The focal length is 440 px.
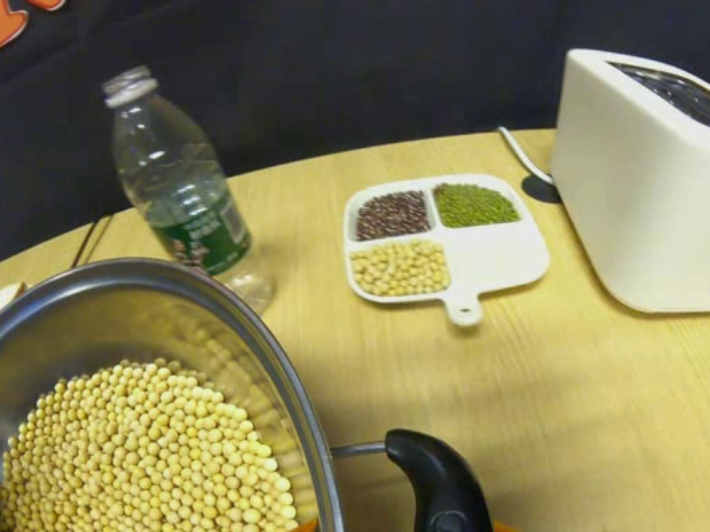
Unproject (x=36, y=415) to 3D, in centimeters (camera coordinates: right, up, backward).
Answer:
(-20.6, -9.3, -20.0)

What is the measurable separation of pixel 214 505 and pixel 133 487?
4.9 centimetres

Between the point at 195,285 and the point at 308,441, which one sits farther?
the point at 195,285

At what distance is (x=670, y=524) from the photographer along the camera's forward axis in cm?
17.0

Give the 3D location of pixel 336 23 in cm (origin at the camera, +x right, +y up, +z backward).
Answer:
(-2.6, 29.3, -38.4)

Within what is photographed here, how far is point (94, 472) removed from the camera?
173mm

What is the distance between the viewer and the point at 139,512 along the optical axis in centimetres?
15.7

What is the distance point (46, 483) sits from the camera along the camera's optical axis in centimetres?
16.5

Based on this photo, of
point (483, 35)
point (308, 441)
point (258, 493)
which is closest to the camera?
point (308, 441)

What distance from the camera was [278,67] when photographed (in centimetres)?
42.6

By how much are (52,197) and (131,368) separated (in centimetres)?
48.7

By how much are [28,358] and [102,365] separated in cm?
5.1

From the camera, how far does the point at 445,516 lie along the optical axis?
103mm

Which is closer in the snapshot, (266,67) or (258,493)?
(258,493)

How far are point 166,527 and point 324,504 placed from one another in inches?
4.62

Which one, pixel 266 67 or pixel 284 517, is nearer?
pixel 284 517

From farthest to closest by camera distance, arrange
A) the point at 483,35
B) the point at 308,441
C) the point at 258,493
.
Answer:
the point at 483,35
the point at 258,493
the point at 308,441

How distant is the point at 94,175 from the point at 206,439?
50.3 cm

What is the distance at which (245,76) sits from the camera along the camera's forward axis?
430 mm

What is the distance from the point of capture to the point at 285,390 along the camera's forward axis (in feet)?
0.415

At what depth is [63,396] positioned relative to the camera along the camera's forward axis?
0.692ft

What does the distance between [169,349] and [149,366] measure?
23 mm

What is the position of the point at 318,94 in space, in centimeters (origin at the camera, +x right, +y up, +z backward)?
(-4.5, 22.9, -46.2)
